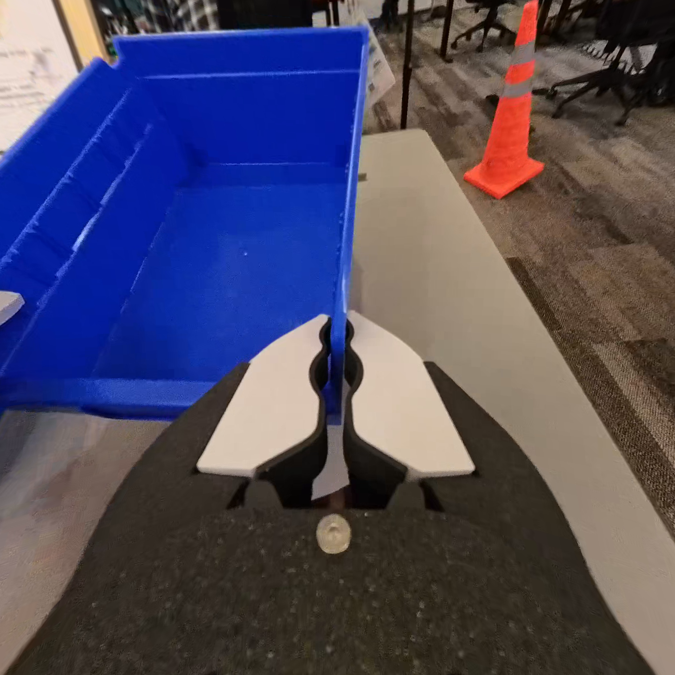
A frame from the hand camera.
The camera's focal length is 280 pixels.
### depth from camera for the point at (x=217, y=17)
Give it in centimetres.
107.5 cm

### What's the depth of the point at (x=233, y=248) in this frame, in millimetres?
256 mm

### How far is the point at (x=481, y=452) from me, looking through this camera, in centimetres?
6.7 cm

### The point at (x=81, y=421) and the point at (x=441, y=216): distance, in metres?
0.470 m

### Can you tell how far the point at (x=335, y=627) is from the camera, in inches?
1.6 in

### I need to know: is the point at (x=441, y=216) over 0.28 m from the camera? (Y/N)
Y

